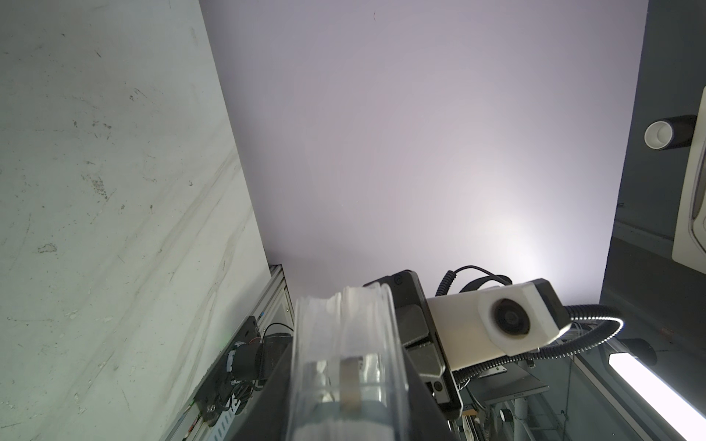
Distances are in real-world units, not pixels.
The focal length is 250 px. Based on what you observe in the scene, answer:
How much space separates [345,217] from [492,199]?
0.406 meters

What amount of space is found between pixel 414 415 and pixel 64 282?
376 mm

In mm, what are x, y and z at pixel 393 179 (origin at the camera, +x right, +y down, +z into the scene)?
(128, -99, 684)

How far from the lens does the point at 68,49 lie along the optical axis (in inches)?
11.57

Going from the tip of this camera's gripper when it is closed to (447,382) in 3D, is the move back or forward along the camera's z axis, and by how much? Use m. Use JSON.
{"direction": "forward", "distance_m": 0.085}

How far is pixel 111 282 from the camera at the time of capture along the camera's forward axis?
0.310 m

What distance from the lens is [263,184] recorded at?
0.727 meters

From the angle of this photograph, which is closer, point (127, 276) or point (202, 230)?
point (127, 276)

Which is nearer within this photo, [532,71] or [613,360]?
[532,71]

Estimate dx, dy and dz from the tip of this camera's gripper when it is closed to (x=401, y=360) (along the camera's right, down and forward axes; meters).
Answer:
(0.016, -0.010, -0.021)

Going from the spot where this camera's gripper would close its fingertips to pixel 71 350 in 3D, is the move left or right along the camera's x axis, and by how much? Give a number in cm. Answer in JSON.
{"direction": "left", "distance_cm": 29.3}

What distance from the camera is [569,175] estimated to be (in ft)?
2.076

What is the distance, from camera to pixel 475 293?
0.574 feet

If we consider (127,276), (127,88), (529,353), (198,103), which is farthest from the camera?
(198,103)

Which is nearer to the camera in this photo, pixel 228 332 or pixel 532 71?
pixel 228 332

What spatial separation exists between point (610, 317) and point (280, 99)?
698mm

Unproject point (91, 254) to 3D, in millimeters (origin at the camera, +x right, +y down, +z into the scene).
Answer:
(-300, 40, 291)

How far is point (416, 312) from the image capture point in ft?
0.613

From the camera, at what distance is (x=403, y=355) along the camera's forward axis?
0.079 metres

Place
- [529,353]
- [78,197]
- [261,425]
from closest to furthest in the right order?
[261,425] → [529,353] → [78,197]

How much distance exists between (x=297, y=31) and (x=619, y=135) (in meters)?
0.808

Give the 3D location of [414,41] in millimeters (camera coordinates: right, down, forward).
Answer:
(158, -387, 582)

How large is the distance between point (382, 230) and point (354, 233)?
82 mm

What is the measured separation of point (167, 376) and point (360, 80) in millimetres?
667

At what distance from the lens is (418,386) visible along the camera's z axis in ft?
0.237

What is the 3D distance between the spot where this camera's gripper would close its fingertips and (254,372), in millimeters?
453

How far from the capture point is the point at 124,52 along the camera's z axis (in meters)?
0.364
